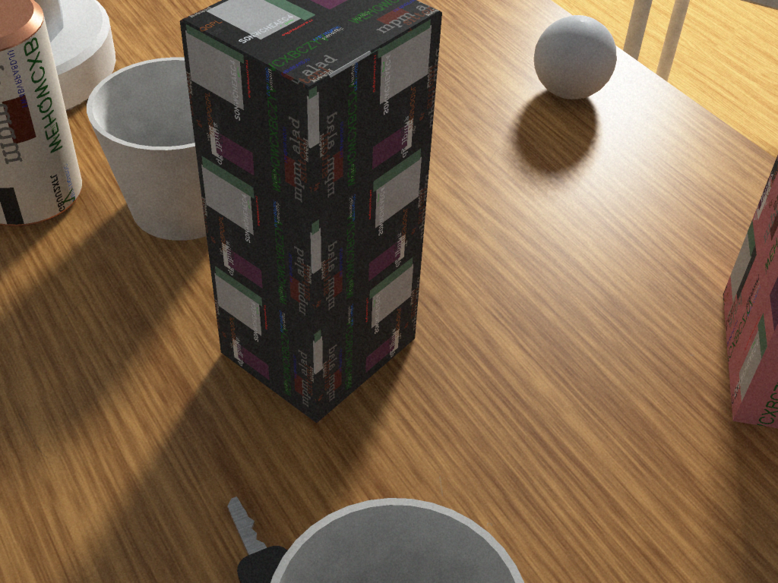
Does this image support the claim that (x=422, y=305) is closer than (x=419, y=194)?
No

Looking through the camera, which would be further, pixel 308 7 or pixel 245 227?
pixel 245 227

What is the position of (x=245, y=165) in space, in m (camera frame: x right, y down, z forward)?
(-0.059, -0.052, 0.405)

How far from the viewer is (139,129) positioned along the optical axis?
0.590 meters

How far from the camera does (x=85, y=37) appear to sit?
2.190 feet

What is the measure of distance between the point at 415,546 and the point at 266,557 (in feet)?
0.289

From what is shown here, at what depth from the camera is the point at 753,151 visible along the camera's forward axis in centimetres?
66.3

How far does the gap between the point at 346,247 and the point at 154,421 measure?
0.463ft

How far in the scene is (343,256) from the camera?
42.7 cm

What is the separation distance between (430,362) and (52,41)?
0.352 metres

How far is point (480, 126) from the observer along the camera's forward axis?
672 mm

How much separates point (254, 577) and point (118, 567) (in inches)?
2.36

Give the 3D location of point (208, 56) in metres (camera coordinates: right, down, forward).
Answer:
(-0.070, -0.091, 0.381)

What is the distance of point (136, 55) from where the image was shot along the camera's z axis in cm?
71.9

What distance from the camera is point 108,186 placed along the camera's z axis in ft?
2.008

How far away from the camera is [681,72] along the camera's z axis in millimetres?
2160

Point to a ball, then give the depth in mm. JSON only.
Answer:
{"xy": [575, 57], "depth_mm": 658}

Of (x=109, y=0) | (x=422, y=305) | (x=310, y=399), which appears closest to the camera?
(x=310, y=399)
